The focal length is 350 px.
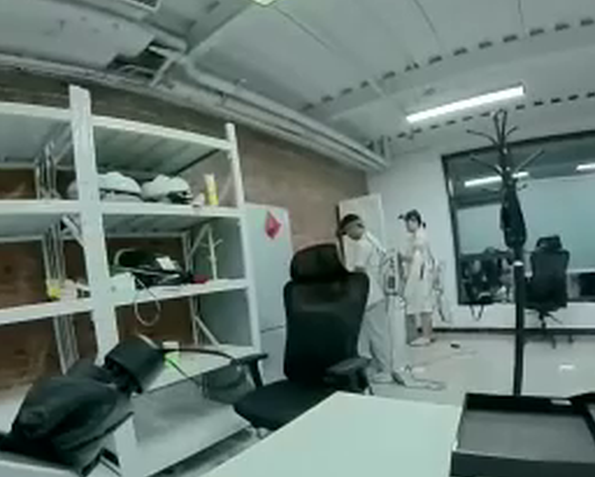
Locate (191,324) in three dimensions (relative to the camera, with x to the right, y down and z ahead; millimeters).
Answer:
(-750, 607, 2393)

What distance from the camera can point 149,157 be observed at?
205.1cm

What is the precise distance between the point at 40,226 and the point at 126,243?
0.673 meters

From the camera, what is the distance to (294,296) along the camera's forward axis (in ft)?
6.265

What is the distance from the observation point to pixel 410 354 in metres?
3.947

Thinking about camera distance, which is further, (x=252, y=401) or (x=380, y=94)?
(x=380, y=94)

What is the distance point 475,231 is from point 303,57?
344.8cm

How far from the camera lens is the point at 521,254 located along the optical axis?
1805mm

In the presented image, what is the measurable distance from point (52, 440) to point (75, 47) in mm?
2402

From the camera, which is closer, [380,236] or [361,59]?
[361,59]

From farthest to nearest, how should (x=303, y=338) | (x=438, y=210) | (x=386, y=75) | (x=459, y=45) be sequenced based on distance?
(x=438, y=210) → (x=386, y=75) → (x=459, y=45) → (x=303, y=338)

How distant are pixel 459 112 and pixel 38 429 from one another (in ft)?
17.493

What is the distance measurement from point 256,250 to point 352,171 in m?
3.288

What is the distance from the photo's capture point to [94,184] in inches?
54.34

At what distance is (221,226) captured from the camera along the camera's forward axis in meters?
2.269

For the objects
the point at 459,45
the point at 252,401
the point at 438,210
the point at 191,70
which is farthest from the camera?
the point at 438,210

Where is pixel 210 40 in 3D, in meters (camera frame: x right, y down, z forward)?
(-0.519, -1.368, 2.313)

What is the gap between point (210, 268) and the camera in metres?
2.319

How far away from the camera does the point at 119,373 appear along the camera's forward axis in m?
0.198

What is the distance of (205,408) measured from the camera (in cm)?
209.2

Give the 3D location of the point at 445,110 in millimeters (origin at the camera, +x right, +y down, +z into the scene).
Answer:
(1512, -1315, 3688)

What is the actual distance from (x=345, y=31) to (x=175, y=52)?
1.375m

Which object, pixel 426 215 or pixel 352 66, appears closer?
pixel 352 66
